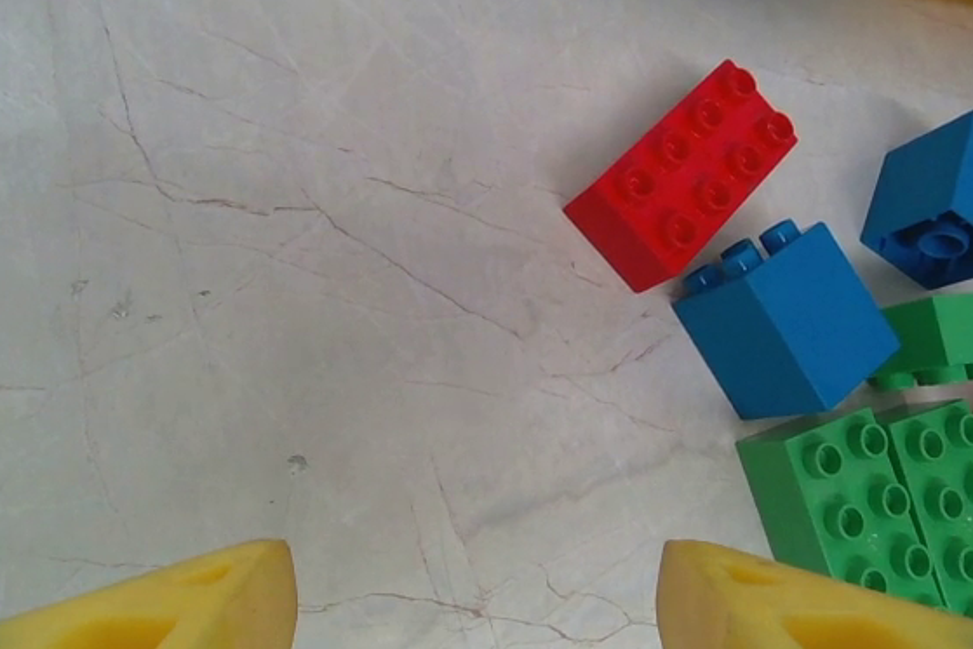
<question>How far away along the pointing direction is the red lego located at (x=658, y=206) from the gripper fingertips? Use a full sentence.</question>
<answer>The gripper's remaining advance to be level with the red lego located at (x=658, y=206) is 0.101 m.</answer>
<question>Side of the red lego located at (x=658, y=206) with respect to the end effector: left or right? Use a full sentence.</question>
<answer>Measured against the claw, the red lego located at (x=658, y=206) lies right.</answer>
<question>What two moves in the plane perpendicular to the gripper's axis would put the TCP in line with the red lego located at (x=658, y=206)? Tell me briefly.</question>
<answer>You'd move 0.047 m to the right and 0.022 m up.</answer>
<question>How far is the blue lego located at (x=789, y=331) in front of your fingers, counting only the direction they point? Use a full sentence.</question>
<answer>Along the gripper's pointing direction, the blue lego located at (x=789, y=331) lies ahead of the fingertips by 0.078 m.</answer>
